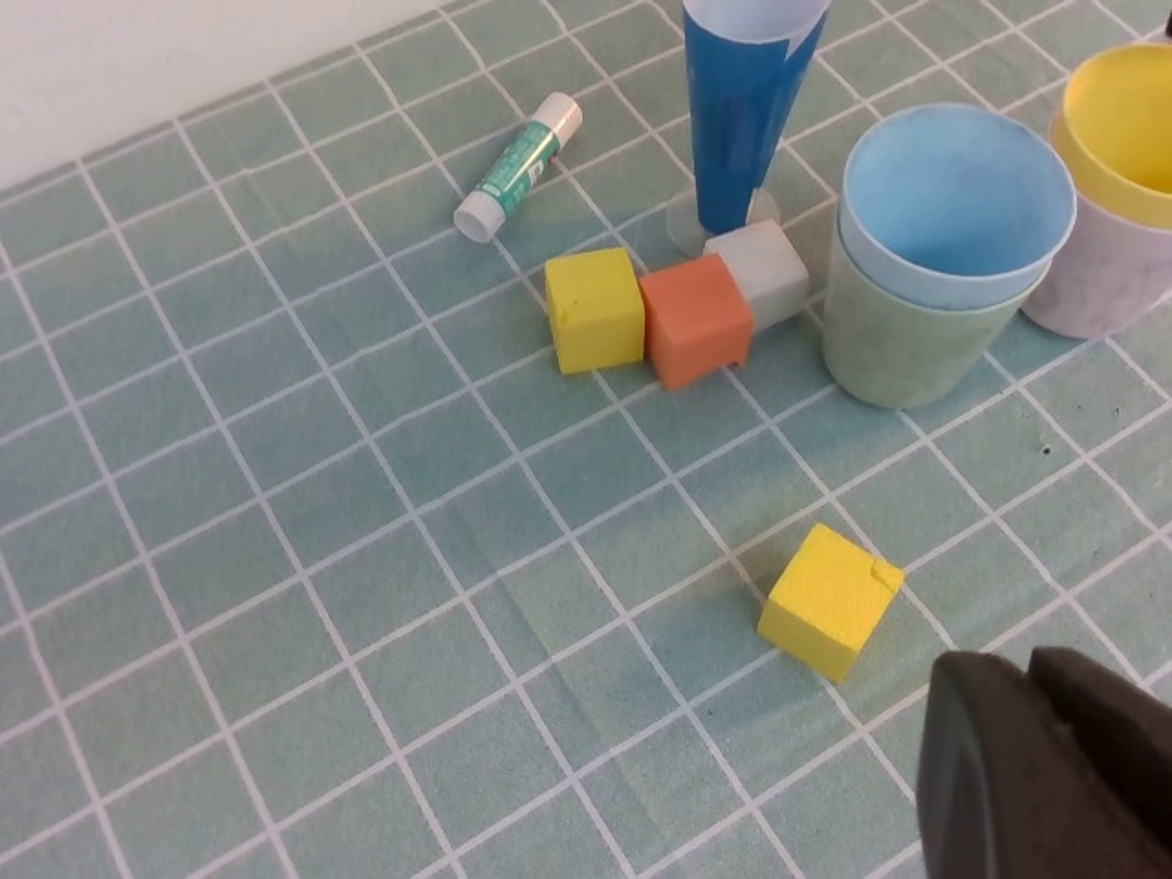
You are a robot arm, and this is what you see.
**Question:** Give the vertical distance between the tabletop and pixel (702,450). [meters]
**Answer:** Its height is 0.000 meters.

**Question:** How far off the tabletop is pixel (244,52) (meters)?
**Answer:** It's 0.017 meters up.

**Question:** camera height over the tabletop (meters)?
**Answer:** It's 0.394 meters up.

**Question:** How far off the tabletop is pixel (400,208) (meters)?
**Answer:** It's 0.000 meters up.

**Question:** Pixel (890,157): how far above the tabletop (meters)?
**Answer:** It's 0.091 meters up.

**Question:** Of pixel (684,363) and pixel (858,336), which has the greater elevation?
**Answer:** It's pixel (858,336).

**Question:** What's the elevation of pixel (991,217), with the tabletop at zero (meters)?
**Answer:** It's 0.074 meters up.

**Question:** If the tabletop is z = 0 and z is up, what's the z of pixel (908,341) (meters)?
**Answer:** Its height is 0.061 meters.

